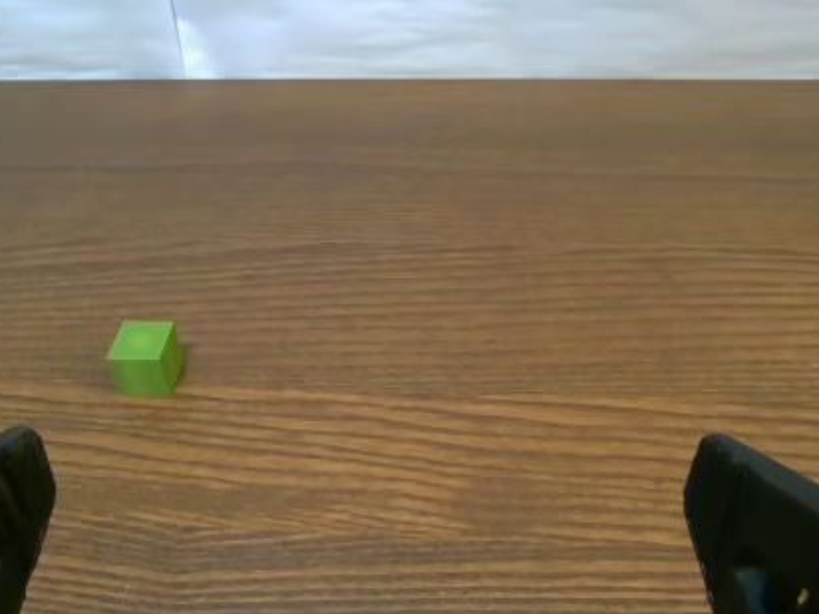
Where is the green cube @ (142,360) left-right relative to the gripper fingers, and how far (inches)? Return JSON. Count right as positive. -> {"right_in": -4.4}
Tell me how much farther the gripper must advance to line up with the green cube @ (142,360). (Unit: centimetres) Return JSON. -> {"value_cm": 18.1}
